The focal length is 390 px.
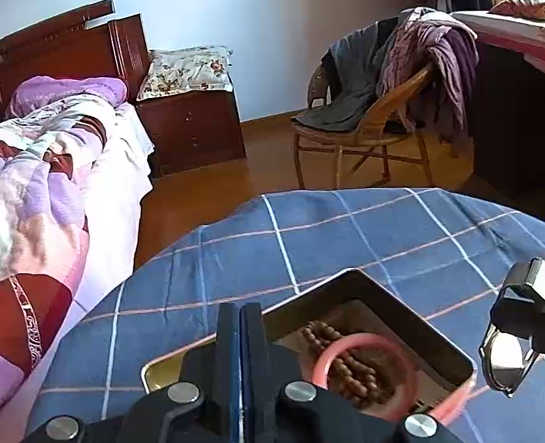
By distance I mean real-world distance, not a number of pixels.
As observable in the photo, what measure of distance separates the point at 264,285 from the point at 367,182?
54.64 inches

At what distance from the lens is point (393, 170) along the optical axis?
169.9cm

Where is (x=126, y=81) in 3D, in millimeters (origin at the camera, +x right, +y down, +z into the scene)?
(-777, -757, 1900)

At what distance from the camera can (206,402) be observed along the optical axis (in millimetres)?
77

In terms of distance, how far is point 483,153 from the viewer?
60.50 inches

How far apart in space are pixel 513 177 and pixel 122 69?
6.521ft

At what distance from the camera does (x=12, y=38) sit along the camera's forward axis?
1.726 metres

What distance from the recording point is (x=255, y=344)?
0.322 ft

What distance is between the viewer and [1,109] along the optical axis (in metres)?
1.795

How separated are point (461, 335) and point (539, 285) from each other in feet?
0.623

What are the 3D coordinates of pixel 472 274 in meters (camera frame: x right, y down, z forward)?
(0.199, 0.053, 0.347)

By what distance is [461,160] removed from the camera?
176.3cm

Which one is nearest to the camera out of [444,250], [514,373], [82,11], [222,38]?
[514,373]

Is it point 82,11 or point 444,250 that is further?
point 82,11

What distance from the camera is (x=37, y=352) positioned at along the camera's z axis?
46.9cm

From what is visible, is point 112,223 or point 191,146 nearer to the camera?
point 112,223

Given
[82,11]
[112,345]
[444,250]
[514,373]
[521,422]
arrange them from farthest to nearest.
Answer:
[82,11] > [444,250] > [112,345] > [521,422] > [514,373]

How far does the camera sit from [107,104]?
5.167 feet

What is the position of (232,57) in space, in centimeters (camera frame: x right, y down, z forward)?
(-23.2, -99.6, 221.6)

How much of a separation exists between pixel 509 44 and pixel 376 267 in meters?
1.253

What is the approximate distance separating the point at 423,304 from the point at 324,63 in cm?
130.9

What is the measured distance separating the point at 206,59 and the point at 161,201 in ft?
2.657
